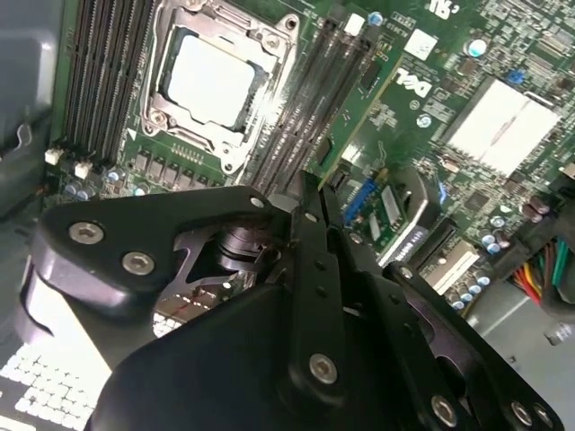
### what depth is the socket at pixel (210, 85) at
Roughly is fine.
20 centimetres

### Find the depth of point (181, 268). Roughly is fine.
10 centimetres

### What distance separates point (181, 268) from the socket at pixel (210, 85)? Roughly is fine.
14 centimetres

